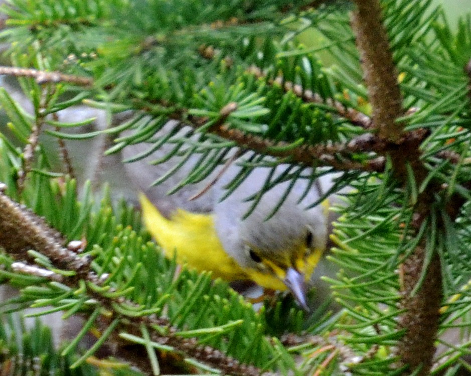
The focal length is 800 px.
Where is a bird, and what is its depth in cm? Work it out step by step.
Pixel: (227, 220)
Edges: (126, 170), (322, 253)
Apparent span = √((322 - 126)² + (253 - 170)²) = 213 px
Real span ≈ 3.9 cm
Distance = focal length · real span / apparent span = 800 · 3.9 / 213 = 14.6 cm
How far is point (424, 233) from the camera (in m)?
0.09
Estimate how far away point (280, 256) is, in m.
0.14
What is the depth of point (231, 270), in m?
0.15
